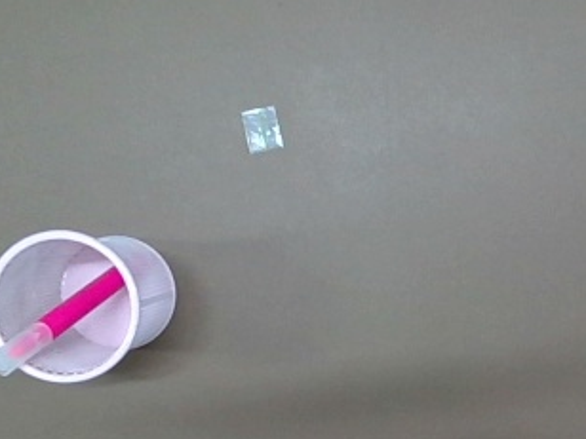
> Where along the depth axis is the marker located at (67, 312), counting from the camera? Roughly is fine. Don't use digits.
nineteen inches
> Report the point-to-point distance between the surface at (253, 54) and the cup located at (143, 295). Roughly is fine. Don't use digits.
seven inches
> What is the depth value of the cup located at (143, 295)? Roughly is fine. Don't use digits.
nineteen inches
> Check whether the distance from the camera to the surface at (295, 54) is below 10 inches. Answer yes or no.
no
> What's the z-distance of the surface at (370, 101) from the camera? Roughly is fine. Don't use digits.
twenty-one inches
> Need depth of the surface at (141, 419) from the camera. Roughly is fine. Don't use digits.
twenty-one inches
